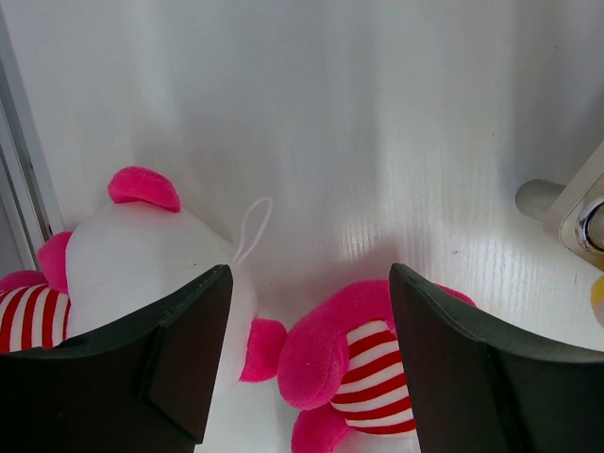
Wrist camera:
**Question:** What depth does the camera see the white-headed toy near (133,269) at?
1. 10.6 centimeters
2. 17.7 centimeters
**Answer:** 2.

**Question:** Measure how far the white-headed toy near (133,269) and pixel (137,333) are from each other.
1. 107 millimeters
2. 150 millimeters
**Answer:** 1.

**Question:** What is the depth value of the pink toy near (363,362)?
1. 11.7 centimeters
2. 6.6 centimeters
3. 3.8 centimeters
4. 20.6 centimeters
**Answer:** 4.

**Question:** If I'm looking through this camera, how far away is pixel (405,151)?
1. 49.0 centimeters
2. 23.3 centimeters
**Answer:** 2.

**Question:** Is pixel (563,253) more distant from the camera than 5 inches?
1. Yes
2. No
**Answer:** 1.

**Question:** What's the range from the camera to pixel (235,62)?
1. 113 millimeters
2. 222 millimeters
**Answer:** 2.

